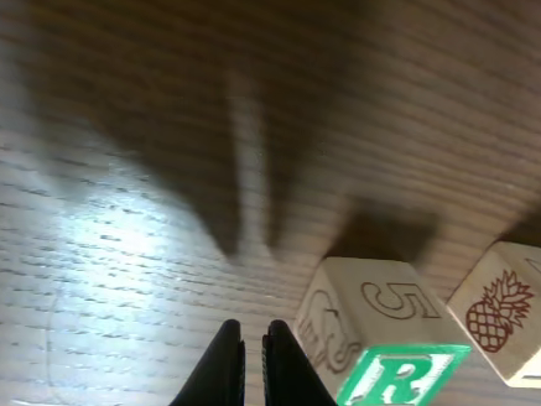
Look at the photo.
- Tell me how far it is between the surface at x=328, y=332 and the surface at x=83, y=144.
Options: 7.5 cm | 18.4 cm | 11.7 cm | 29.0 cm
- 7.5 cm
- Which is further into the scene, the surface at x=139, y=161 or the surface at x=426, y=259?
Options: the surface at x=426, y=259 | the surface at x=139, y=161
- the surface at x=426, y=259
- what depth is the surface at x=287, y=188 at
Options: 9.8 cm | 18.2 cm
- 9.8 cm
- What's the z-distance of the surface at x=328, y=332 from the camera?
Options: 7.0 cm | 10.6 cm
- 10.6 cm
